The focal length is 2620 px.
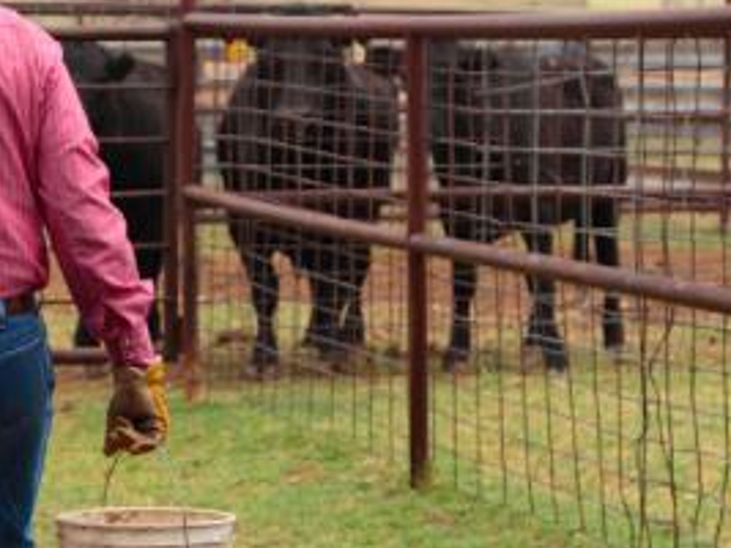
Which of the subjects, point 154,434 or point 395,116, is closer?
point 154,434

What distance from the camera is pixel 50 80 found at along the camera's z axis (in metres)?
4.69

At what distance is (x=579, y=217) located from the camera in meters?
12.1

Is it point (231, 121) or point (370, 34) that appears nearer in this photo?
point (370, 34)

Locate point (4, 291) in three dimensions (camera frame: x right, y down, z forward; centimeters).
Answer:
(-64, 3, 464)

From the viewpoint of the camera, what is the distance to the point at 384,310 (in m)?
14.4

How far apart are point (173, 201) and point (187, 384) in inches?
30.5

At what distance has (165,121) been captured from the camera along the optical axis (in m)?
11.1

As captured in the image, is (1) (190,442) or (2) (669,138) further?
(1) (190,442)

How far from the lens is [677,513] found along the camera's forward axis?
25.2 ft

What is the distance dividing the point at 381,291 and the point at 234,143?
133 inches

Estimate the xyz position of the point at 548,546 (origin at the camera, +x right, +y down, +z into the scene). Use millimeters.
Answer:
(537, 800, 7731)

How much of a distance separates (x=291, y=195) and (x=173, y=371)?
129cm

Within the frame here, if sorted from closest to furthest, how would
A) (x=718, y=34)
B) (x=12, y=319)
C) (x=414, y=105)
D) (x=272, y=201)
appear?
(x=12, y=319), (x=718, y=34), (x=414, y=105), (x=272, y=201)

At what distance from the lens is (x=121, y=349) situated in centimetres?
479

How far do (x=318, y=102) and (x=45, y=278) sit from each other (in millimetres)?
7171

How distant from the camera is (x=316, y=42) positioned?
11863mm

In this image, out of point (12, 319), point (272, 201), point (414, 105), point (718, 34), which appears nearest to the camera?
point (12, 319)

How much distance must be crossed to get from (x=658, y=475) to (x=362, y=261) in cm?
258

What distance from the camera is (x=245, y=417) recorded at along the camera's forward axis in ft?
34.1

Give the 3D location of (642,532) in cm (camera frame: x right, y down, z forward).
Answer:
(82, 77, 782)

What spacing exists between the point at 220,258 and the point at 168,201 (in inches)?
215

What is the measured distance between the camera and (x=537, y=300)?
11256 mm
